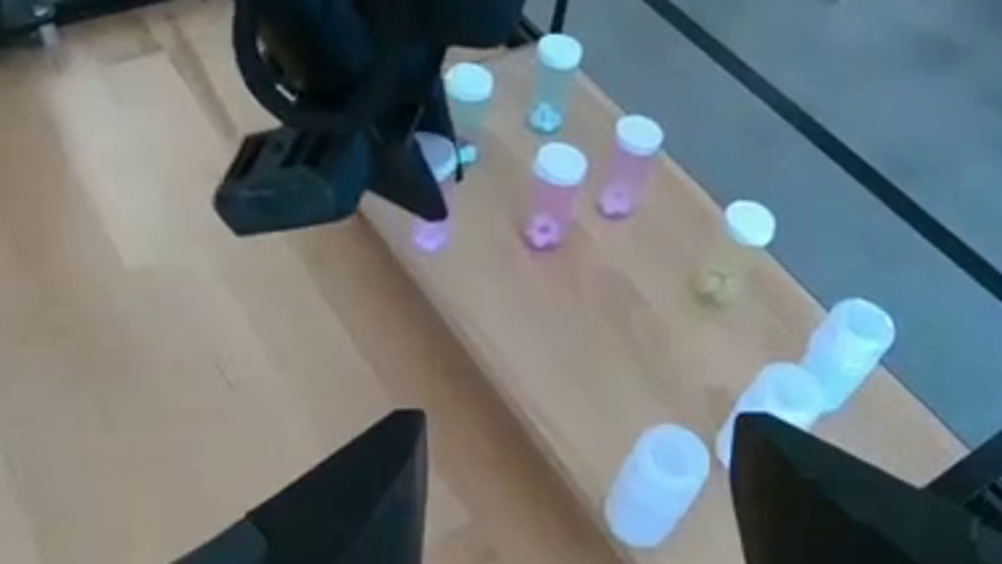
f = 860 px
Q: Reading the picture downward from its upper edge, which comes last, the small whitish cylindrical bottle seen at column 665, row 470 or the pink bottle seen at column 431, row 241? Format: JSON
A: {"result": "the small whitish cylindrical bottle"}
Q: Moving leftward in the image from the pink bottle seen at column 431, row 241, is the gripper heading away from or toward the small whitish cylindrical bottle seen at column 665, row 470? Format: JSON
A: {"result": "away from"}
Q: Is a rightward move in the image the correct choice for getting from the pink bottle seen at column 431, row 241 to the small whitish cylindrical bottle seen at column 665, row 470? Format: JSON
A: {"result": "yes"}
